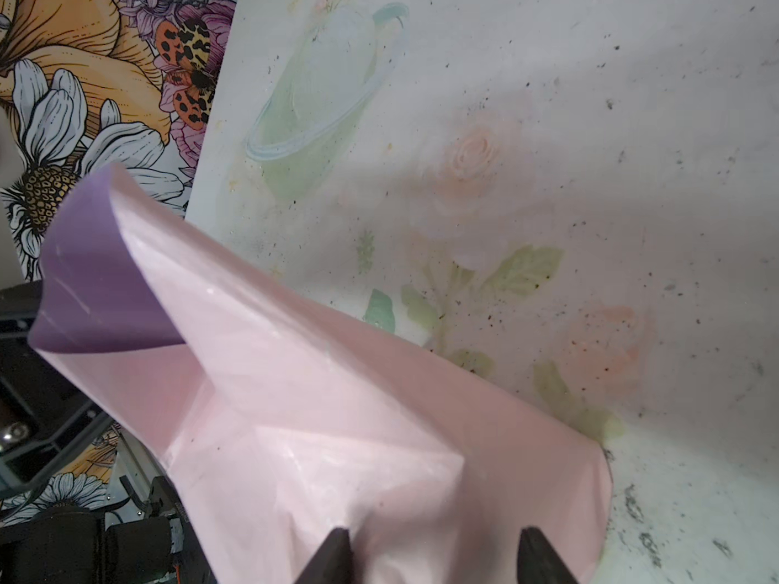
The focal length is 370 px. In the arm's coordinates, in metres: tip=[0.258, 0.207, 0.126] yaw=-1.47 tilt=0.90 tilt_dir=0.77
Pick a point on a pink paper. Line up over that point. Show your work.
Pink paper: at (310, 426)
Spot straight below the gripper: (430, 550)
Error right in the image ≈ -0.024 m
Error up in the image ≈ 0.030 m
Image right, in the arm's axes = (cos(yaw), sin(yaw)) = (cos(-1.47), sin(-1.47)) = (0.101, -0.995)
Image up, in the arm's axes = (-sin(yaw), cos(yaw)) = (0.995, 0.101)
Move = error right · image right + error up · image up = -0.024 · (0.101, -0.995) + 0.030 · (0.995, 0.101) = (0.027, 0.027) m
Goal = tip + move = (0.258, 0.207) + (0.027, 0.027) = (0.285, 0.234) m
Length of the move = √(0.027² + 0.027²) = 0.038 m
Already lined up (within 0.02 m)? 0.038 ≥ 0.02, so no
